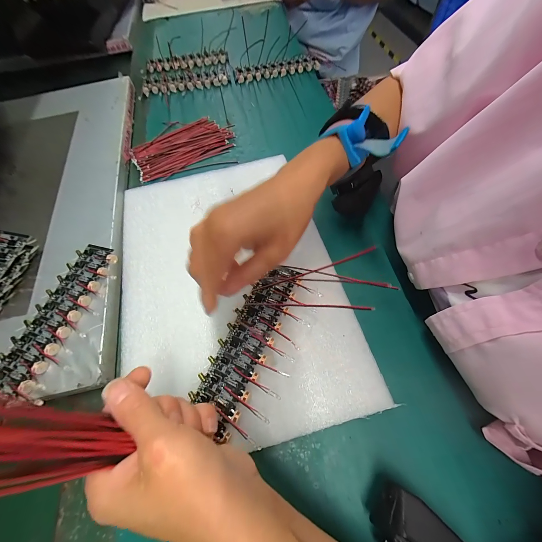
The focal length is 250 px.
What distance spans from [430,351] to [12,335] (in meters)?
0.39

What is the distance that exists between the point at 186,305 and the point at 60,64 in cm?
68.5

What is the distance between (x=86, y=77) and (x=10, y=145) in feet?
0.98

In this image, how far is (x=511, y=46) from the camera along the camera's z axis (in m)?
0.15

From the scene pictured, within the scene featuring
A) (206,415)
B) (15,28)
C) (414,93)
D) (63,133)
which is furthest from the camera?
(15,28)

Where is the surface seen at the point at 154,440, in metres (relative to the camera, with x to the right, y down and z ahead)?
(-0.057, 0.083, 0.120)

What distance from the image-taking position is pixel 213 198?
31.2 centimetres

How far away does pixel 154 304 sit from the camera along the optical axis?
24.8 centimetres

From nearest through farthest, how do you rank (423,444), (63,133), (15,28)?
1. (423,444)
2. (63,133)
3. (15,28)

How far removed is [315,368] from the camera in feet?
0.69

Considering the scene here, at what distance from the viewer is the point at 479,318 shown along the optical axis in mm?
166

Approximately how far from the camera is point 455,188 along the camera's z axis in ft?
0.61

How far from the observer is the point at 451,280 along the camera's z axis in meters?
0.19

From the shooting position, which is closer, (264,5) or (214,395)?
(214,395)

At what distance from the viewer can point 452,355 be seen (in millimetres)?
185

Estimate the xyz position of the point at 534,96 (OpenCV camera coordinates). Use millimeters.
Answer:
(152, -101, 142)

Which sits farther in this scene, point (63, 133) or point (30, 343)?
point (63, 133)

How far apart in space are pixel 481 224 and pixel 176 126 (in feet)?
1.41

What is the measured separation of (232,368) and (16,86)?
2.792ft

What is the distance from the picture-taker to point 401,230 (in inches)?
8.97

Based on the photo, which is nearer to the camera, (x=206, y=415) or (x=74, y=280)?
(x=206, y=415)

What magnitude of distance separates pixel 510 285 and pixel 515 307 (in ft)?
0.05

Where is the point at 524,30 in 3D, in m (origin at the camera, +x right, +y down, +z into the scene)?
(0.154, -0.146, 0.149)
